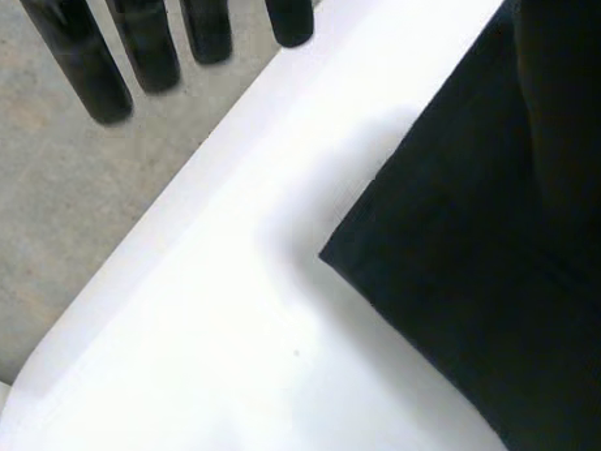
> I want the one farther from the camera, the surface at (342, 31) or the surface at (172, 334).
the surface at (342, 31)
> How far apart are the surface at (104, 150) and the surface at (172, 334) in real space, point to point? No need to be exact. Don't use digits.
eleven inches
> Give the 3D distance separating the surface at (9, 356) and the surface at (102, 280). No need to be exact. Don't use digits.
six inches
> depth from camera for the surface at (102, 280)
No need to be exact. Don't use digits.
twenty inches
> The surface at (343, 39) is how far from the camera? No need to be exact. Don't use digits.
sixteen inches
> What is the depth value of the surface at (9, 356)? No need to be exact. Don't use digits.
twenty-two inches
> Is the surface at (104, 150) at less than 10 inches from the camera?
no
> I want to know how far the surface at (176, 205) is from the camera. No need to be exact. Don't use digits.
nineteen inches
